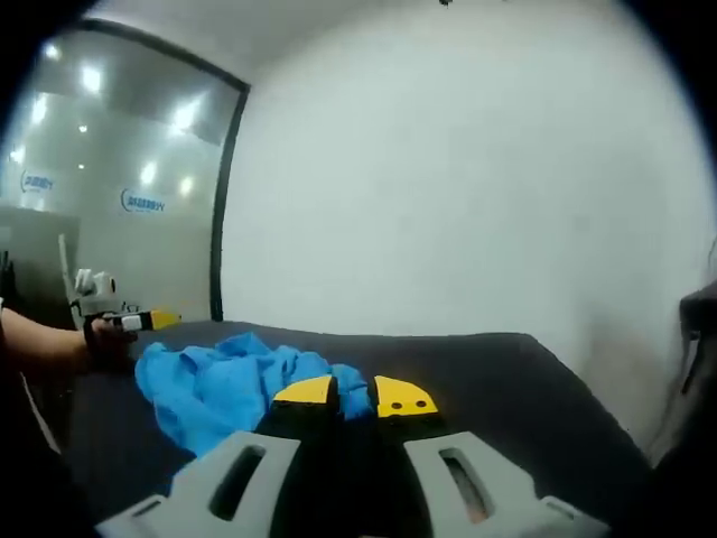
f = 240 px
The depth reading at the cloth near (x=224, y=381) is 5.7in.
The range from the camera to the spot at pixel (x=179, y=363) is 6.6in.
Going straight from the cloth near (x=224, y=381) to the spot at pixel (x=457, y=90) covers 35.6in.
